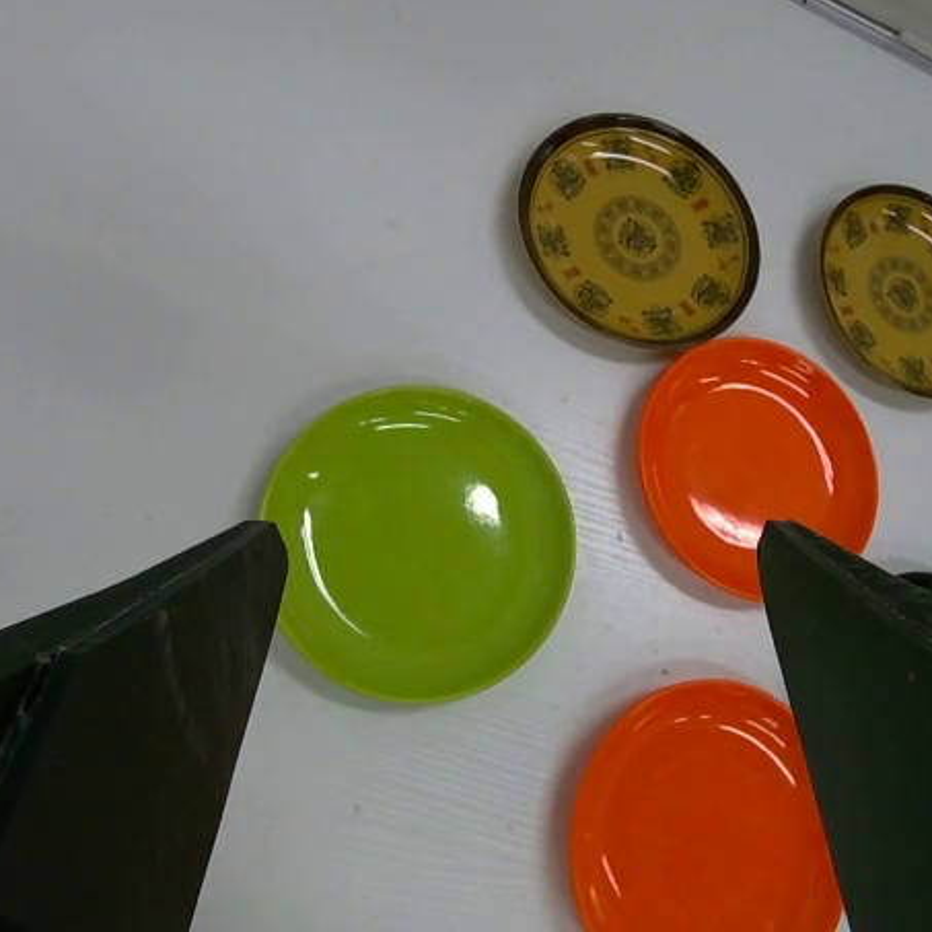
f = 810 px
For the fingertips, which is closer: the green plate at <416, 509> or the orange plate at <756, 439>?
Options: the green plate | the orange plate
the green plate
